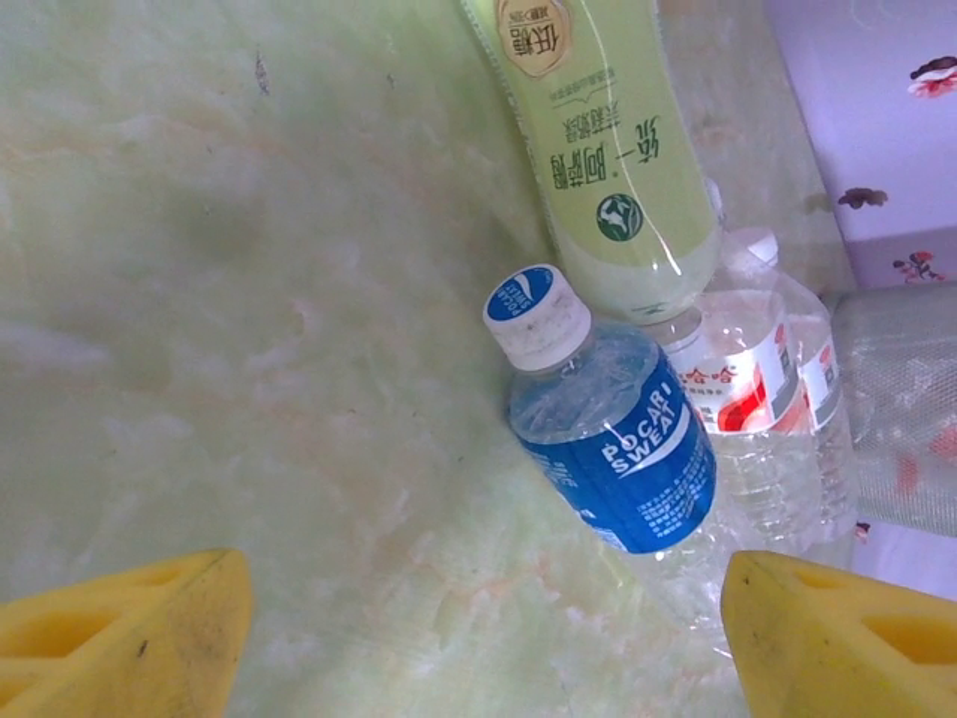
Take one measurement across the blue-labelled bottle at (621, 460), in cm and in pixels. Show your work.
Actual span ≈ 5.5 cm
Opposite edges: (568, 502), (690, 407)
Span in pixels = √((690 - 568)² + (502 - 407)²) = 155 px
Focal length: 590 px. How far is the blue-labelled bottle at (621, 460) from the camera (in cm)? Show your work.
Depth = focal length · actual span / span in pixels = 590 · 5.5 / 155 = 20.9 cm
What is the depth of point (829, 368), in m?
0.34
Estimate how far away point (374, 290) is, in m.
0.18
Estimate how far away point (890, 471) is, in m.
0.47
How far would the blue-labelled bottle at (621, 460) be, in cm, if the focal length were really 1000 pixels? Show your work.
Depth = focal length · actual span / span in pixels = 1000 · 5.5 / 155 = 35.5 cm
